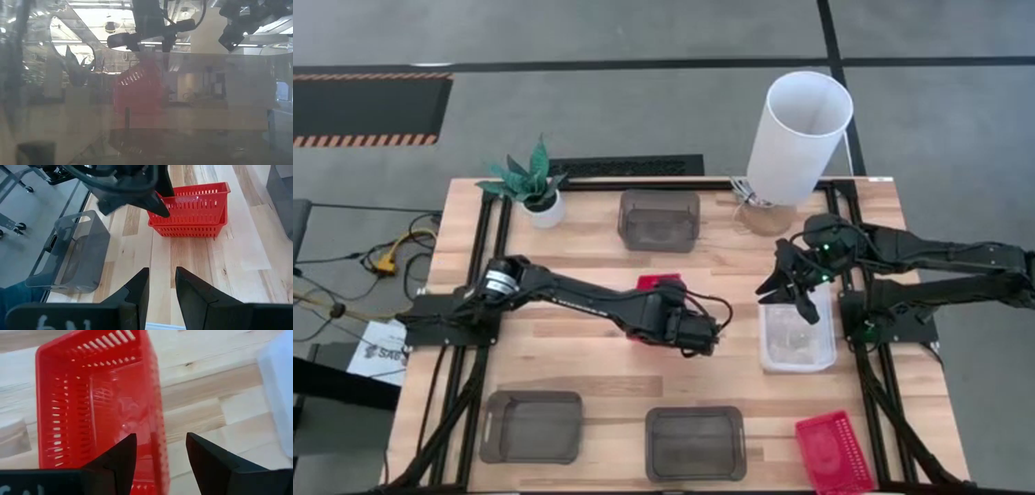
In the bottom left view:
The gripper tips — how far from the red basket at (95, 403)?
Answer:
About 0.115 meters
